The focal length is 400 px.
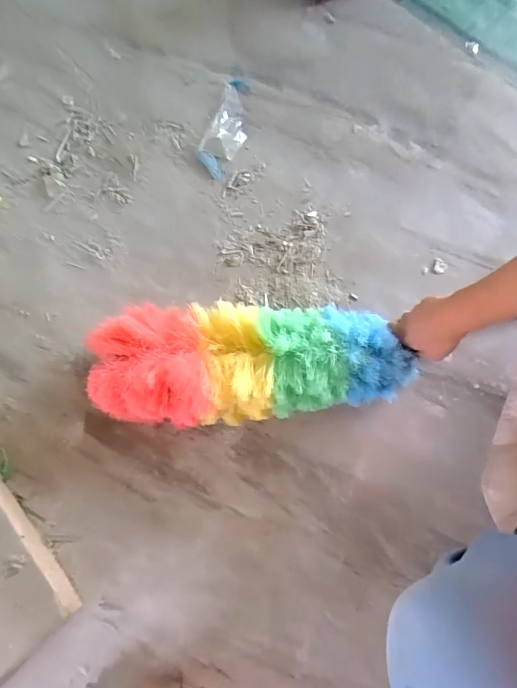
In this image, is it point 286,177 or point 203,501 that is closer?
point 203,501

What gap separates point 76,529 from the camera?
519 mm

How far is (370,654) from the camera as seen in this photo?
0.49 m

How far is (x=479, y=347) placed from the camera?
0.60 meters

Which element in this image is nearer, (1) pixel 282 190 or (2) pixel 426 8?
(1) pixel 282 190

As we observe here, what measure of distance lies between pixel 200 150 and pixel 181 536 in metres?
0.63

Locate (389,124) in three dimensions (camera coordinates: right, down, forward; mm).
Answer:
(249, -415, 758)

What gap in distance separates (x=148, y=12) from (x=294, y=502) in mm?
1138

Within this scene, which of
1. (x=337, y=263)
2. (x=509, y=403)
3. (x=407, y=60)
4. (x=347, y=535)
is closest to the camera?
(x=509, y=403)

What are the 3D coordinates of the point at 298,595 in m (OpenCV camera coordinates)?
(0.052, 0.322, 0.508)

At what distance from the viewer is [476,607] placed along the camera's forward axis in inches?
9.03

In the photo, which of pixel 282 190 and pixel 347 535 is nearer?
pixel 347 535

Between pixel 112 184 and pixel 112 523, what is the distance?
1.795ft

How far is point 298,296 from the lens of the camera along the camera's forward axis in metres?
0.63

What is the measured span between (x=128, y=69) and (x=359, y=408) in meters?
0.79

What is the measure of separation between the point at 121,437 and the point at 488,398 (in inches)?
21.10

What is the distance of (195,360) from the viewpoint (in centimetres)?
51.1

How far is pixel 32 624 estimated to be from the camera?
18.12 inches

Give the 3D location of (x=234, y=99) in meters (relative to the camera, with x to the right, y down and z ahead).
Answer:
(-0.046, -0.464, 0.763)

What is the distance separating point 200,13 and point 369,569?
104.3 cm

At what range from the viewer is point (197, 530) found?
0.52m

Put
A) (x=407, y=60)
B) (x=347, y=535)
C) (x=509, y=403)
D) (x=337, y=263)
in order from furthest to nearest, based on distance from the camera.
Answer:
1. (x=407, y=60)
2. (x=337, y=263)
3. (x=347, y=535)
4. (x=509, y=403)

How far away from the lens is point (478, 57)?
0.80 metres
